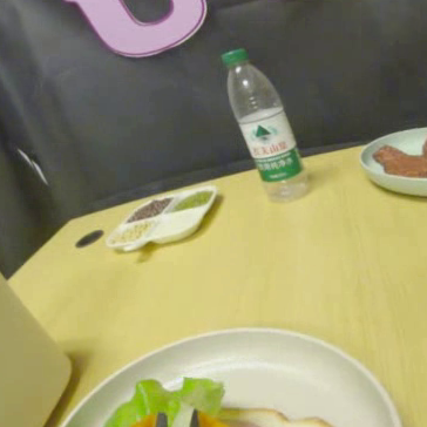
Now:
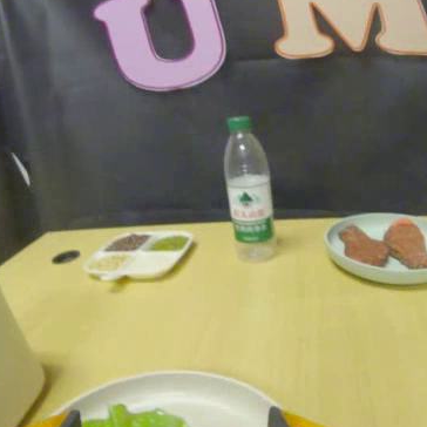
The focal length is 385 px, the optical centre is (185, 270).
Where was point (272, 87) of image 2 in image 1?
[263, 28]
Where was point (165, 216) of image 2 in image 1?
[187, 178]
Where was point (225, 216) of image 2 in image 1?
[248, 162]
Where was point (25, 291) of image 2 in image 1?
[48, 281]
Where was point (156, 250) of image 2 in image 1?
[180, 210]
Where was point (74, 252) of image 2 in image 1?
[97, 232]
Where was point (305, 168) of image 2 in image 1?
[320, 102]
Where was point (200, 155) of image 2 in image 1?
[208, 111]
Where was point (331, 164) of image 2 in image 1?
[347, 95]
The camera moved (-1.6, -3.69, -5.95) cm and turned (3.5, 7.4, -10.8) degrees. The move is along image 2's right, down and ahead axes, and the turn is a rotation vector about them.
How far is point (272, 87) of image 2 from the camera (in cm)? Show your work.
In image 1: (263, 28)
Lens distortion: too large to triangulate
Estimated depth ≈ 73.4 cm
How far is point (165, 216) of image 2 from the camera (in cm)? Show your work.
In image 1: (187, 178)
Lens distortion: too large to triangulate
Estimated depth ≈ 97.0 cm
